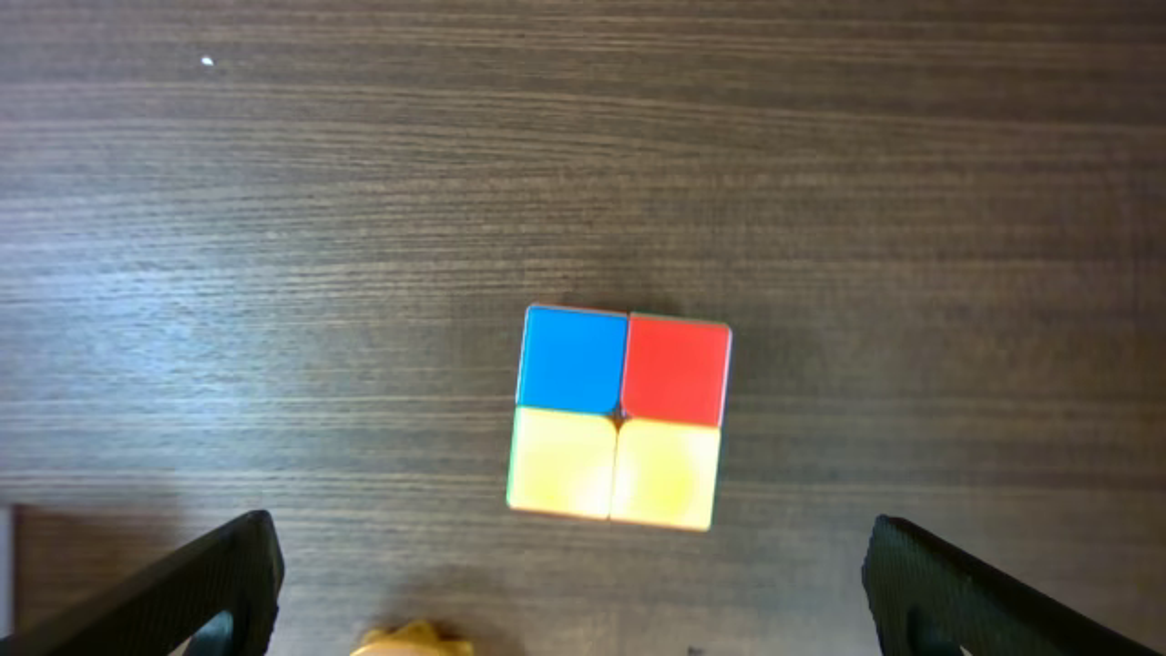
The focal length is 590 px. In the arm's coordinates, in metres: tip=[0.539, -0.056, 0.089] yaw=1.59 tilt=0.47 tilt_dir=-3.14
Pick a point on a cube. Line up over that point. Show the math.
Cube: pixel (665, 452)
Going straight down, the gripper lands at: (575, 475)
Gap right in the picture ~ 0.022 m
Gap up in the picture ~ 0.006 m
Picture right, in the arm's axes = (cos(yaw), sin(yaw)) = (cos(1.59), sin(1.59)) = (-0.019, 1.000)
Picture up, in the arm's axes = (-sin(yaw), cos(yaw)) = (-1.000, -0.019)
Move = gap right * picture right + gap up * picture up = 0.022 * (-0.019, 1.000) + 0.006 * (-1.000, -0.019) = (-0.006, 0.022) m
Goal = tip + move = (0.539, -0.056) + (-0.006, 0.022) = (0.533, -0.034) m
Distance to move = sqrt((-0.006)**2 + 0.022**2) = 0.023 m
Already lined up (within 0.02 m)? 0.023 >= 0.02, so no
